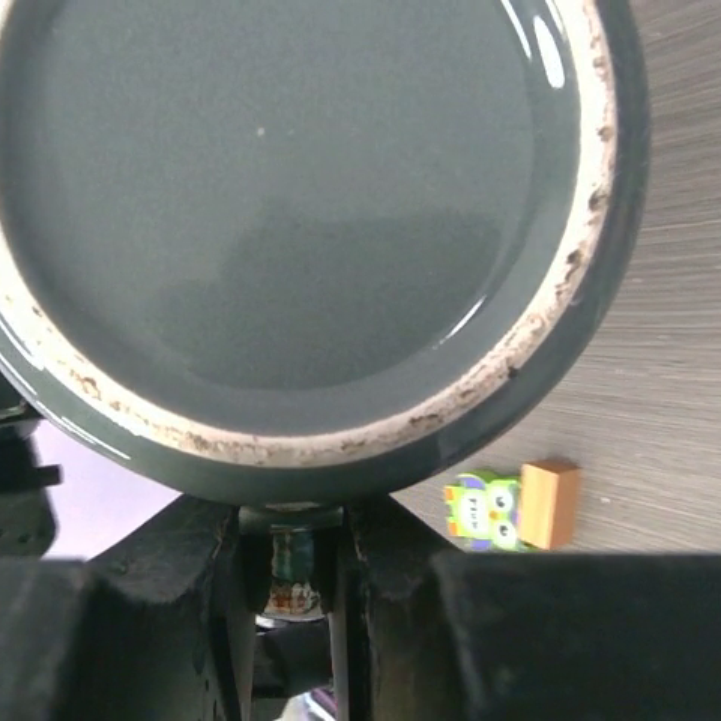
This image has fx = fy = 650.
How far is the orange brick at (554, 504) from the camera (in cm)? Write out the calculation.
Real size ≈ 3.5 cm
Endpoints: (518, 501), (577, 507)
Size in the image = √((577 − 518)² + (507 − 501)²) = 59 px
Distance from the camera = focal length × real size / size in the image = 650 × 3.5 / 59 = 38.6 cm
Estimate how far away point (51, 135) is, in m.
0.094
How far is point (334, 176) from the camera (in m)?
0.094
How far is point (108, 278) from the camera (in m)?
0.096
